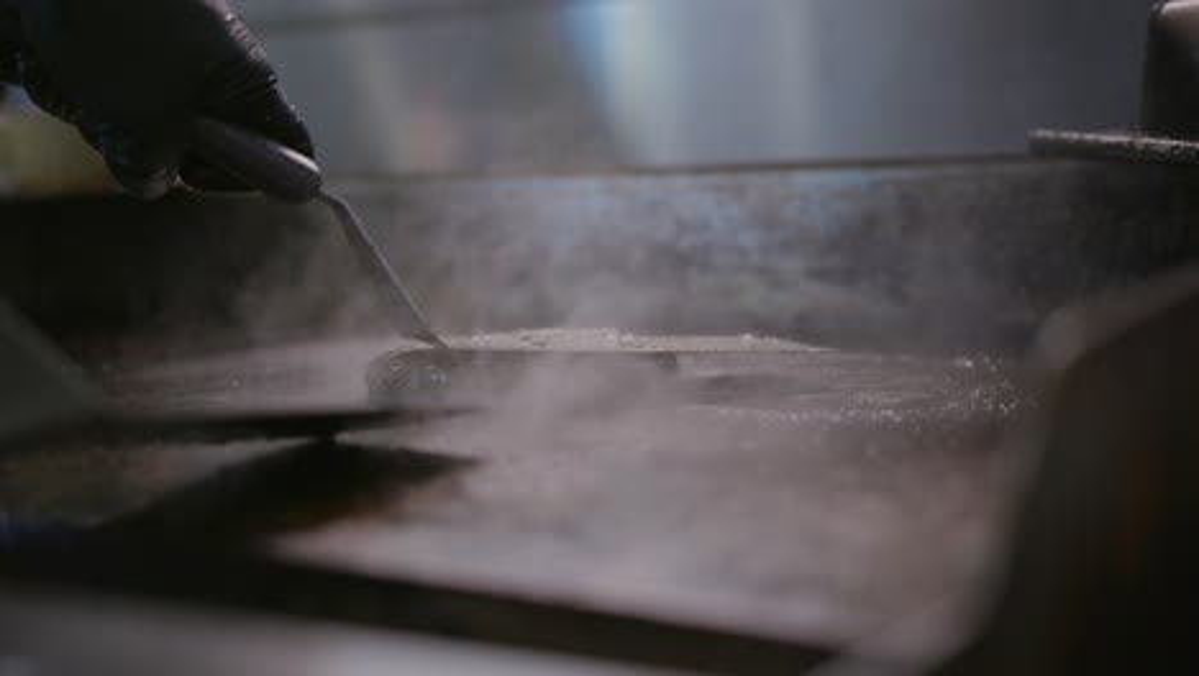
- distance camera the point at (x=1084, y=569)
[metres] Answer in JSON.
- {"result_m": 0.761}
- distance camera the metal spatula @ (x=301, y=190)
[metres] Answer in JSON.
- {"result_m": 1.206}
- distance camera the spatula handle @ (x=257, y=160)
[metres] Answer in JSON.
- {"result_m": 1.203}
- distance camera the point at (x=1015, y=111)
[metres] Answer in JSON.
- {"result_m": 1.594}
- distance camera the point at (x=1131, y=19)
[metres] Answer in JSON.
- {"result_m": 1.494}
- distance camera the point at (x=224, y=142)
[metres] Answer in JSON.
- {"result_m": 1.218}
